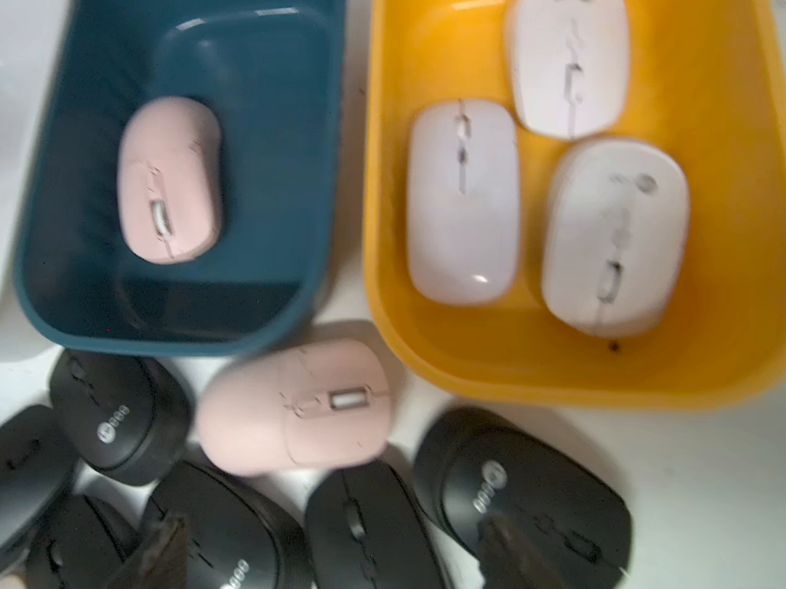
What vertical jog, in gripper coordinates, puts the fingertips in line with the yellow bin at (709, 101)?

Up: 3.0 in

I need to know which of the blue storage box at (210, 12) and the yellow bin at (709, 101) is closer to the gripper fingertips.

The yellow bin

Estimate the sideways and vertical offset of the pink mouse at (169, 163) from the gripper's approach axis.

Left: 3.9 in / up: 1.7 in

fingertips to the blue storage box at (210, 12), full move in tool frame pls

Left: 3.5 in / up: 4.9 in / forward: 11.2 in

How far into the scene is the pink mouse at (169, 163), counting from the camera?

9.6 in

